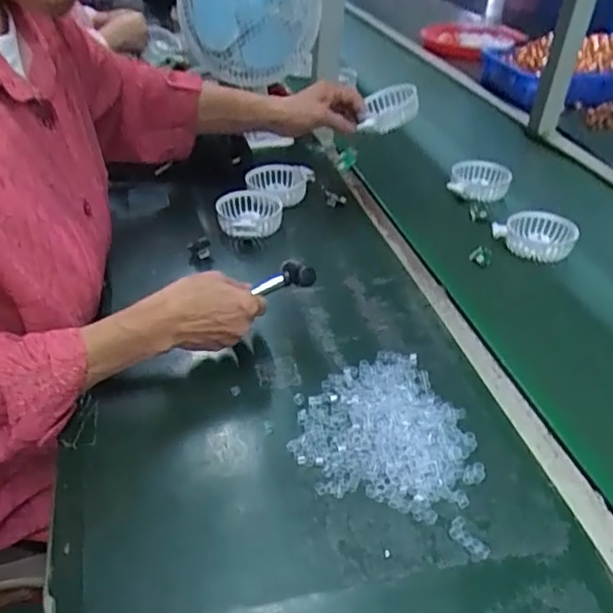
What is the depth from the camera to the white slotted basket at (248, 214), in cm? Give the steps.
Edges: (215, 213), (282, 213)
Real size parallel to the image plane ≈ 9.4 cm
Size in the image = 282 - 215 = 67 px
Focal length ≈ 600 px
Depth = focal length × real size / size in the image = 600 × 9.4 / 67 = 84.2 cm
